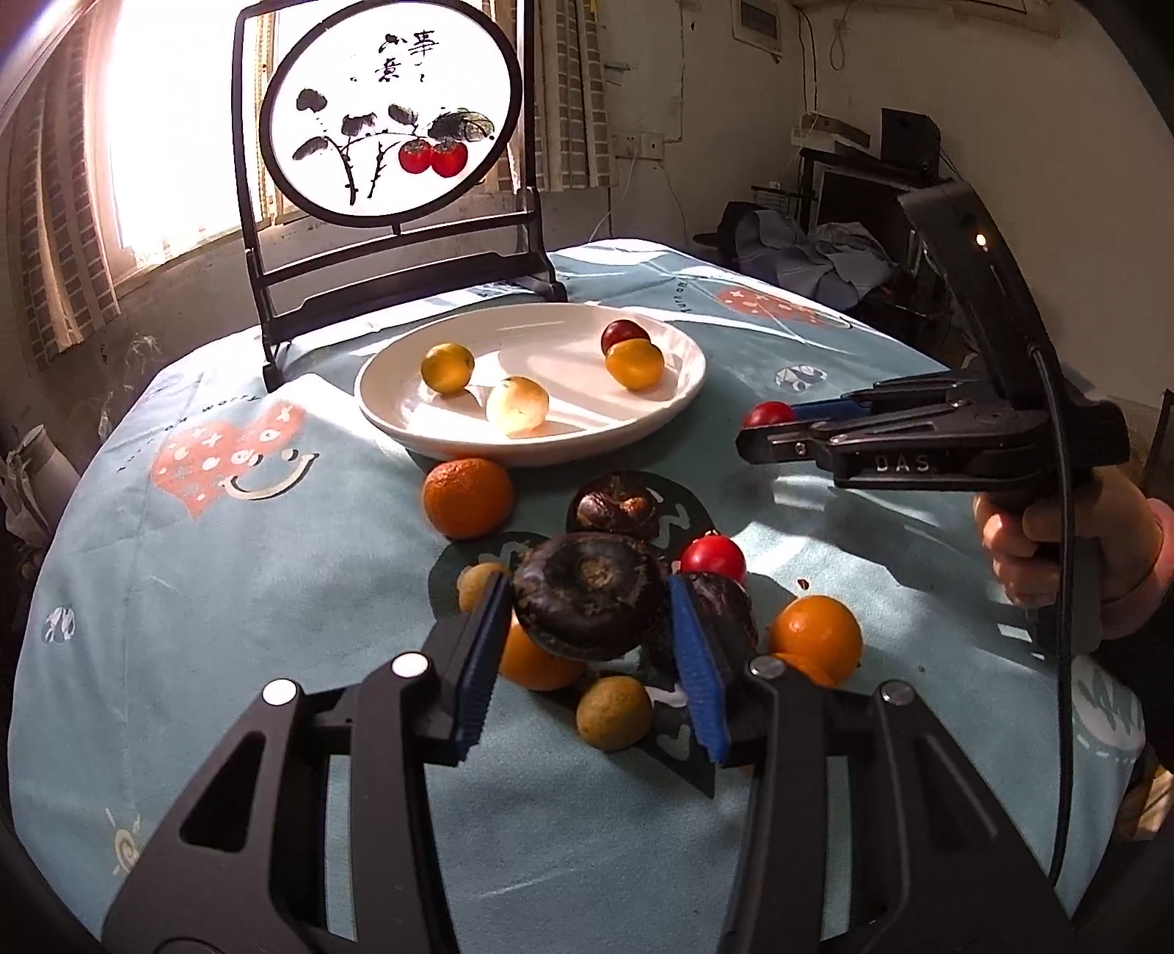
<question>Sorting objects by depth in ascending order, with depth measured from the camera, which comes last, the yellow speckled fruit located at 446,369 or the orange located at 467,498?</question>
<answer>The yellow speckled fruit.</answer>
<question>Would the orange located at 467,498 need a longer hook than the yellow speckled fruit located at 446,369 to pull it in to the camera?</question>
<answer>No.</answer>
